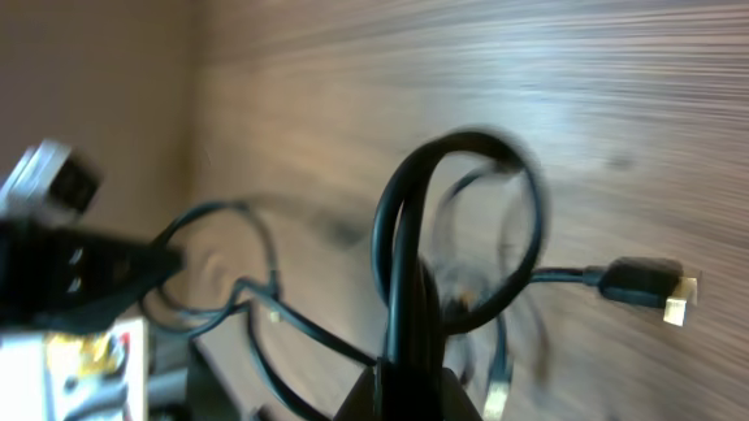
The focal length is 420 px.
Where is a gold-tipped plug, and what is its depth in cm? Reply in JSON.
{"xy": [683, 298], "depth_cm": 20.3}
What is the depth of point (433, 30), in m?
0.31
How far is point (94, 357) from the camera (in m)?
2.01
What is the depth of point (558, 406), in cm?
25.6
